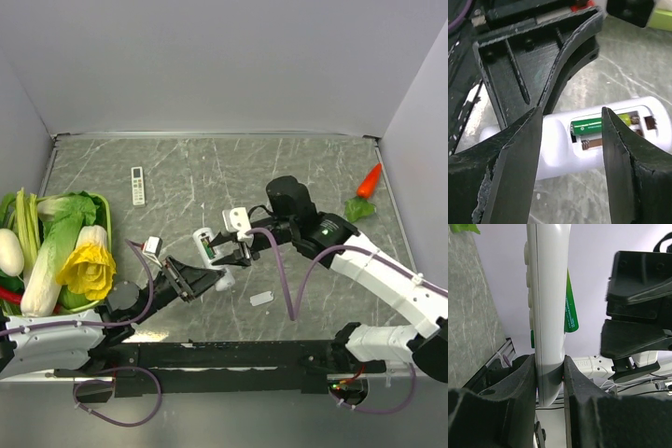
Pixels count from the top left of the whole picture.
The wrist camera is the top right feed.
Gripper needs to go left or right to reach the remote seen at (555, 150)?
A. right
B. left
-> B. left
